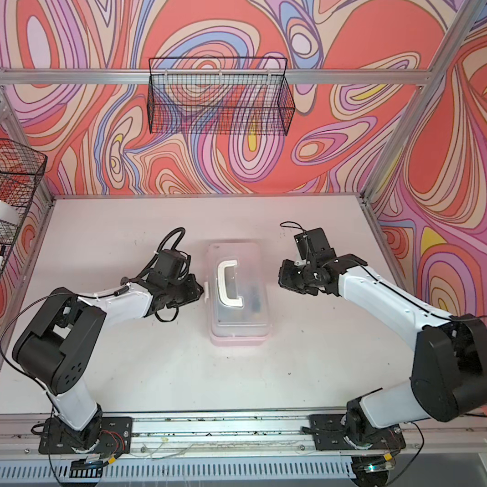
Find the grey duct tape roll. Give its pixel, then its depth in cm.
(0, 209), 75.1 cm
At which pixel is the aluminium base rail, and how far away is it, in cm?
(181, 447), 73.5 cm
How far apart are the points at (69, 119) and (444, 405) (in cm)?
110.0
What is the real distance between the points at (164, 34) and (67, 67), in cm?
28.2
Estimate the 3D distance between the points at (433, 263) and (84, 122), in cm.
111.2
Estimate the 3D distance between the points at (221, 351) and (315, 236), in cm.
39.5
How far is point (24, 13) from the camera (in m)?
0.82
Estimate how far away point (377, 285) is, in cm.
56.4
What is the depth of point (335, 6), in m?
0.83
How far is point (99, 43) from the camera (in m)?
0.88
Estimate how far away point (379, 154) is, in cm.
116.0
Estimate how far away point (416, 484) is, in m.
0.69
